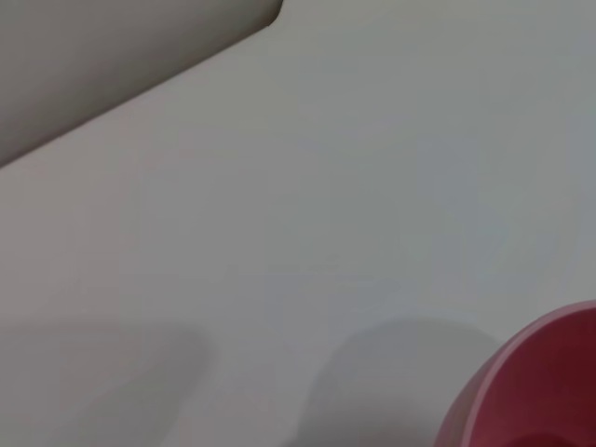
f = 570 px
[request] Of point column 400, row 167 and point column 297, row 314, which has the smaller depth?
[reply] Point column 297, row 314
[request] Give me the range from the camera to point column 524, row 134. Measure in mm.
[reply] 381 millimetres
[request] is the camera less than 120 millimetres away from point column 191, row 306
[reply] No
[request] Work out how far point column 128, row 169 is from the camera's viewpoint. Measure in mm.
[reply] 317 millimetres
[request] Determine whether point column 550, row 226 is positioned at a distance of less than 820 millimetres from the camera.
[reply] Yes
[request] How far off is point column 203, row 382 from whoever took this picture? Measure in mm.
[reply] 256 millimetres
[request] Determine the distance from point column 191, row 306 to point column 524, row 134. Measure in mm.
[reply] 250 millimetres
